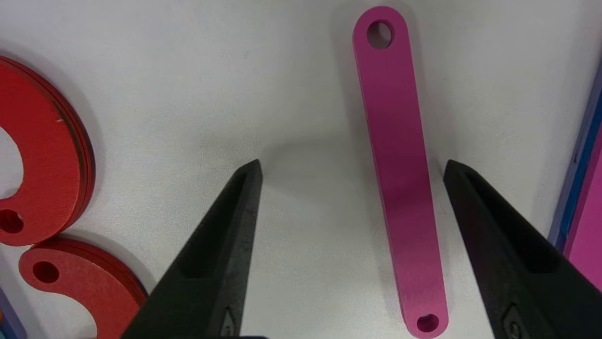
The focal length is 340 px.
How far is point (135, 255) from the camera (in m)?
0.136
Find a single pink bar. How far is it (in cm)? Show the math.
Pixel: (400, 172)
Endpoints: (377, 177), (428, 168)
Apparent size = sqrt((428 - 377)^2 + (177 - 168)^2) = 52 px
Physical size: about 1.8 cm
Depth = focal length * physical size / apparent size = 340 * 1.8 / 52 = 11.8 cm
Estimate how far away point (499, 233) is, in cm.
8.6
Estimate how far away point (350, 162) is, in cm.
12.5
